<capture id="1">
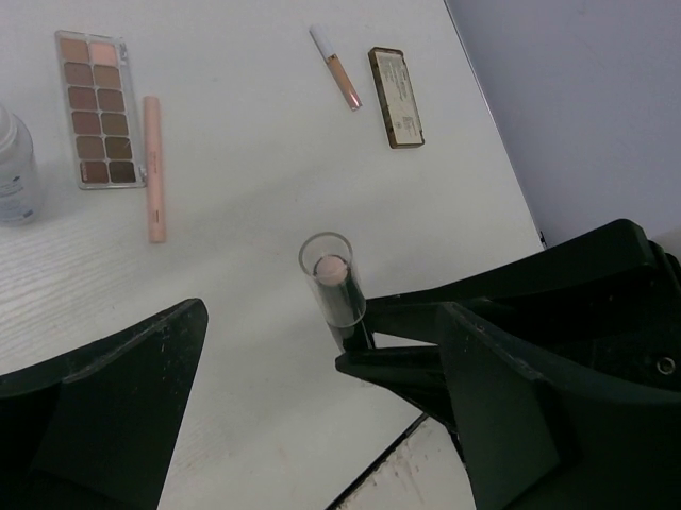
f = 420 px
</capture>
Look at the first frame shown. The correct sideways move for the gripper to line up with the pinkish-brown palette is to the left.
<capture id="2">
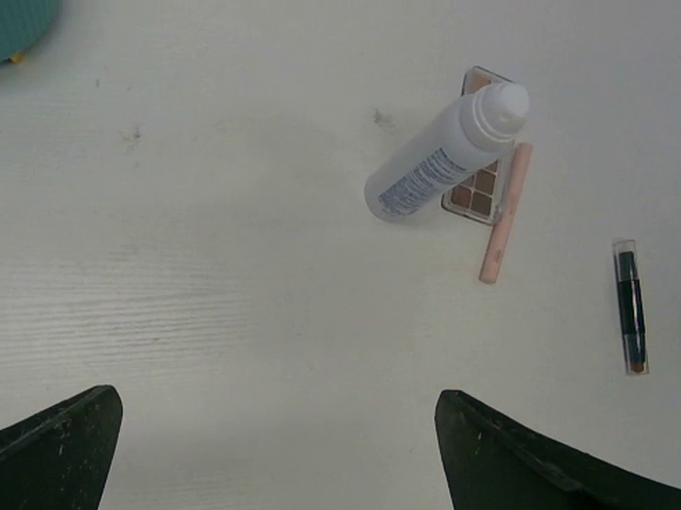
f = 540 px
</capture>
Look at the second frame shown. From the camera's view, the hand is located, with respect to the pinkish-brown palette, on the left.
